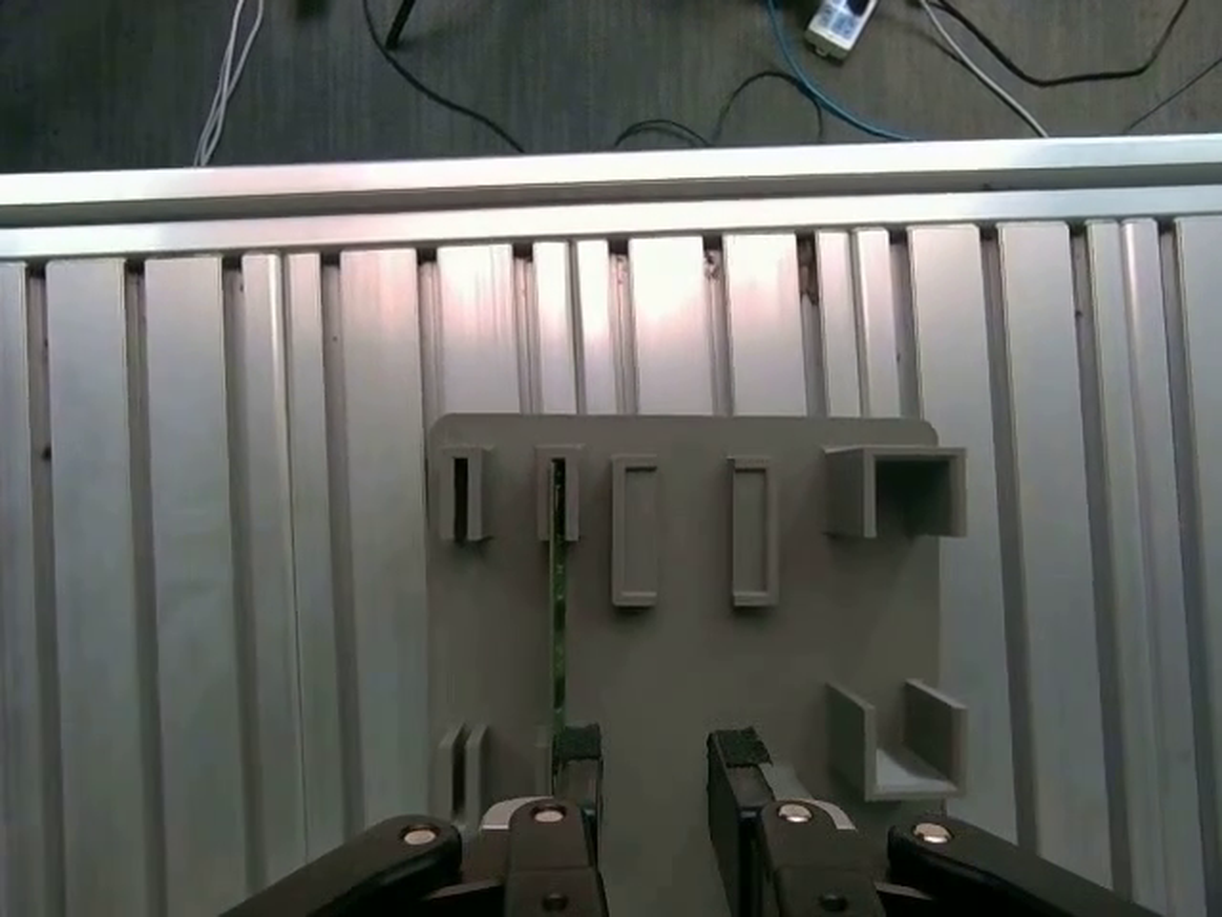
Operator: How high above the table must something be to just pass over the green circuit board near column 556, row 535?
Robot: It reaches 2.9 cm.
